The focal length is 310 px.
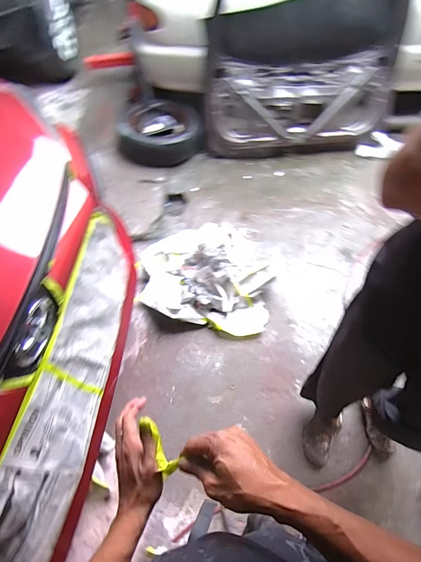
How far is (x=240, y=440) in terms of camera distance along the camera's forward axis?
364 millimetres

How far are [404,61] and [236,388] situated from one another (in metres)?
2.14

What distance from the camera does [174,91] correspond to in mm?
2099

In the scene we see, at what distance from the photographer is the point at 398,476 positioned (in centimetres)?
111.8

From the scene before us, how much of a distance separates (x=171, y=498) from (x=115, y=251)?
901 mm

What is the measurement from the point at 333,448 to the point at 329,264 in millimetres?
892

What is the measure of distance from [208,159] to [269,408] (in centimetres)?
163.4

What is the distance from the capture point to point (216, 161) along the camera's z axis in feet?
7.12

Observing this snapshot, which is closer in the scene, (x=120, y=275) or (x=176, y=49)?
(x=120, y=275)

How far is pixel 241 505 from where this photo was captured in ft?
1.06

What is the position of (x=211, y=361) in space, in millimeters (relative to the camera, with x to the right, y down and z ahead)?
(6, 359, 1394)

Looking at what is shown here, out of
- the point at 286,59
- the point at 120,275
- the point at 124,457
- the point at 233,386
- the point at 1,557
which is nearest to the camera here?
the point at 124,457

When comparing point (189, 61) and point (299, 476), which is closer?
point (299, 476)

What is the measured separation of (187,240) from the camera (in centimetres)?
174.8

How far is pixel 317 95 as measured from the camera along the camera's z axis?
194.9cm

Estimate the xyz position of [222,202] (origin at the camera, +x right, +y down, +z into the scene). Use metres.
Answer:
(0.074, -0.490, 1.969)

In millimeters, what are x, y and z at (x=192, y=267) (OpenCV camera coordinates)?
(-90, -71, 1586)

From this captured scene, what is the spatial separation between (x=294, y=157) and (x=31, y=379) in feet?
6.79

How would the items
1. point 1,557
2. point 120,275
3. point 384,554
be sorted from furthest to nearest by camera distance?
point 120,275 → point 1,557 → point 384,554

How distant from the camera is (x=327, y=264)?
167.4 cm

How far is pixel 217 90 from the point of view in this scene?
192.2cm

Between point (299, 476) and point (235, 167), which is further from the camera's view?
point (235, 167)

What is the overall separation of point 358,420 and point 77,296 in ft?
3.63
